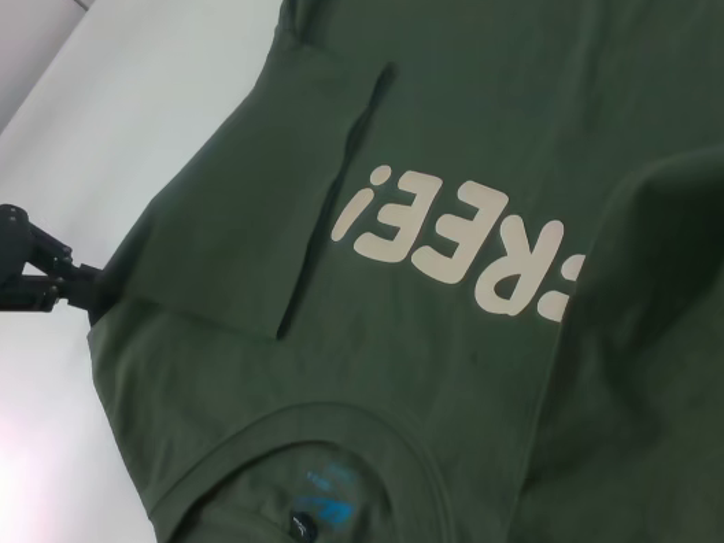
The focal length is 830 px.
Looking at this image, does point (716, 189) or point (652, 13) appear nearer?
point (716, 189)

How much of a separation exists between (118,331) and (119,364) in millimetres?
23

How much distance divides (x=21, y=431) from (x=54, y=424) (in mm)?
34

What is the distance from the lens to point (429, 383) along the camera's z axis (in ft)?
1.233

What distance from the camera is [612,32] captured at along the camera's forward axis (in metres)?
0.409

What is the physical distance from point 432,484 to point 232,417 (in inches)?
5.28

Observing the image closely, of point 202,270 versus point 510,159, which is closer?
point 510,159

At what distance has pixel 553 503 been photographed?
30.5 cm

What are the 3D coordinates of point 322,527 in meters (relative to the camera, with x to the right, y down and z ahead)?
(-0.017, 0.114, 0.370)

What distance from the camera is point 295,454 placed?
0.404 metres

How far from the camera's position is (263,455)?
0.415 m

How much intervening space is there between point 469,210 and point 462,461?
0.129m

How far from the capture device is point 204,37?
0.666m

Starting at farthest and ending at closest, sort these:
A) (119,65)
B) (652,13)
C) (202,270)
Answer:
(119,65), (202,270), (652,13)

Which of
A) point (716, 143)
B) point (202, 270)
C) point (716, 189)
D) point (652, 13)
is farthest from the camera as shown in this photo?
point (202, 270)

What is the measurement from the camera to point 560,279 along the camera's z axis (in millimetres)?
361

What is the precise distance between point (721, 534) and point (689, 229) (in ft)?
0.359

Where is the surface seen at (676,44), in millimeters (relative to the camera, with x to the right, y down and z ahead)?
(144, -104, 382)

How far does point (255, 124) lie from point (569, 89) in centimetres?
21.6

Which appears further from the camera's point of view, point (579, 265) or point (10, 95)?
point (10, 95)

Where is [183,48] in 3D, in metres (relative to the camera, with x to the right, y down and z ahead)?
(-0.144, -0.179, 0.680)

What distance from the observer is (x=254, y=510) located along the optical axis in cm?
40.0

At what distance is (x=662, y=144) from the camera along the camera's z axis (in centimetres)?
36.1
